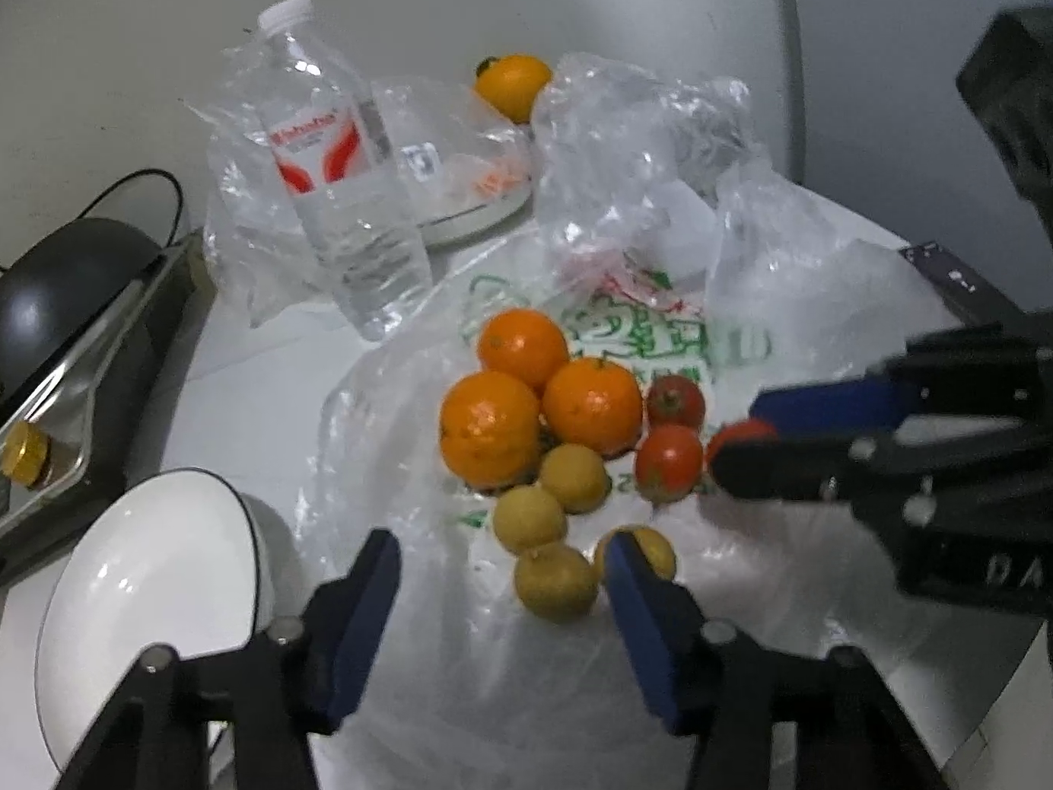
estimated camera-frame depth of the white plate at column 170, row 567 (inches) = 7.5
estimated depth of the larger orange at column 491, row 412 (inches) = 6.6
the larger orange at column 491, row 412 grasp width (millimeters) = 37
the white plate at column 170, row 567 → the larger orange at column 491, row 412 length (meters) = 0.186
